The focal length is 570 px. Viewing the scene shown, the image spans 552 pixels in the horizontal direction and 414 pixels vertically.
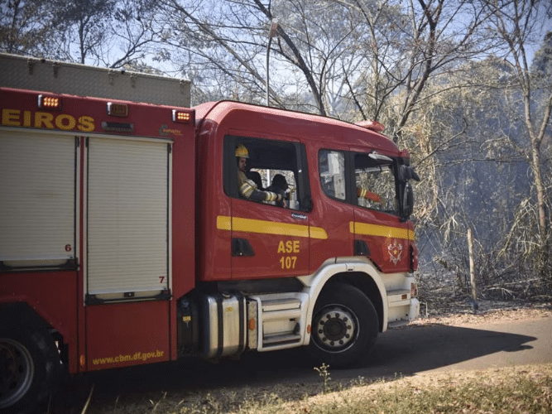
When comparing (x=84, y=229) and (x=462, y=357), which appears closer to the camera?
(x=84, y=229)

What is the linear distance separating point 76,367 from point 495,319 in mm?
8050

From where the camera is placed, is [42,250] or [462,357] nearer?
[42,250]

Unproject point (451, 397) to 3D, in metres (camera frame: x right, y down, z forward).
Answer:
(1.64, 1.79, 5.28)

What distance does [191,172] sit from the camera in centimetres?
600

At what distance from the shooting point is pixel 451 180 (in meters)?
27.8

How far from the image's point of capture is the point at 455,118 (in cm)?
2226

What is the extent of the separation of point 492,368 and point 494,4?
9.14 m

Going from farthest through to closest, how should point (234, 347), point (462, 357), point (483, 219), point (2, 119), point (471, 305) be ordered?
point (483, 219) → point (471, 305) → point (462, 357) → point (234, 347) → point (2, 119)

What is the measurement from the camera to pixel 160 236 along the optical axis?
5788mm

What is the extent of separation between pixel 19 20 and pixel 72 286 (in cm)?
1084

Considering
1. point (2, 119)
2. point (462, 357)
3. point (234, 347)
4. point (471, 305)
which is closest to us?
point (2, 119)

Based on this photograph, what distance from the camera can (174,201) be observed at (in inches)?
231

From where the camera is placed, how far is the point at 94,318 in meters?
5.39

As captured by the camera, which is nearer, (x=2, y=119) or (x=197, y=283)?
(x=2, y=119)

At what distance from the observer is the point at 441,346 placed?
826cm

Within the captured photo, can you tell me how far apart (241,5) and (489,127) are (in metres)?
17.1

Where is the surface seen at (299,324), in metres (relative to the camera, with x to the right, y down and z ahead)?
(0.27, 1.37, 6.66)

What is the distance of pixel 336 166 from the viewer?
7.23m

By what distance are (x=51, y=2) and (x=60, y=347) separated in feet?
38.8

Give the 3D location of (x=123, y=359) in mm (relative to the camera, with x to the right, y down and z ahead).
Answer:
(-1470, 1475, 5517)

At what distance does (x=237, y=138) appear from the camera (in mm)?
6436

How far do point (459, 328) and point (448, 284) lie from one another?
339cm
